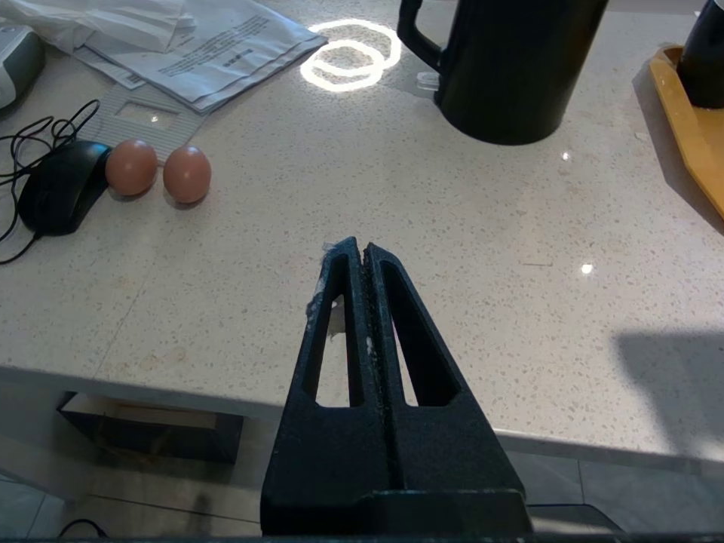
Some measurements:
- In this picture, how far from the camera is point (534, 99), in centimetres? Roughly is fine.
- 49 cm
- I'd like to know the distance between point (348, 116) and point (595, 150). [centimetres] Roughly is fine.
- 26 cm
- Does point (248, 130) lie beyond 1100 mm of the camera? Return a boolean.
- false
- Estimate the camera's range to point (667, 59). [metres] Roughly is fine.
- 0.59 m
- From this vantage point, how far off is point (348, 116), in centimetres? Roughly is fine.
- 55 cm
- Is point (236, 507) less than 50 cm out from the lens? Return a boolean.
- false
